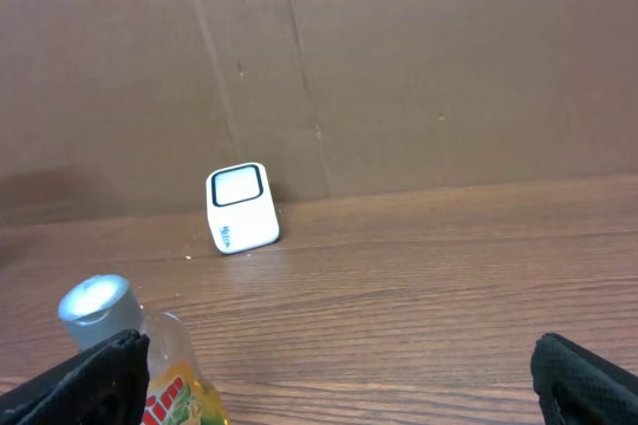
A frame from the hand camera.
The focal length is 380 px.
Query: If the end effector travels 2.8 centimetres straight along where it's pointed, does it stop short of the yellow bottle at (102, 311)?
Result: yes
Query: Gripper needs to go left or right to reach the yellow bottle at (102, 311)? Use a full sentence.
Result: Relative to my fingers, the yellow bottle at (102, 311) is on my left.
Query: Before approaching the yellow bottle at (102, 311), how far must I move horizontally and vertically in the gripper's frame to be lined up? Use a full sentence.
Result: Aligning the claw with the yellow bottle at (102, 311) in gripper coordinates takes 11.6 centimetres to the left and 4.5 centimetres down.
